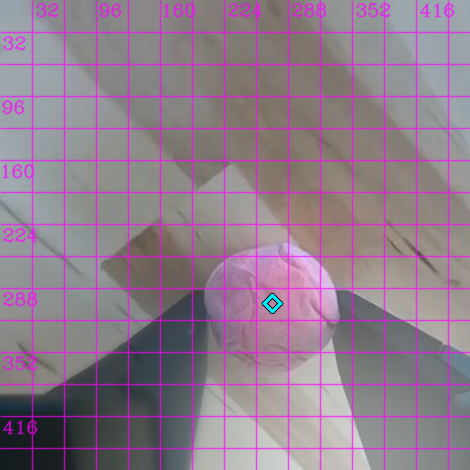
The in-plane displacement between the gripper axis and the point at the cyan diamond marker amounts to 0.1 inches left and 0.4 inches up.
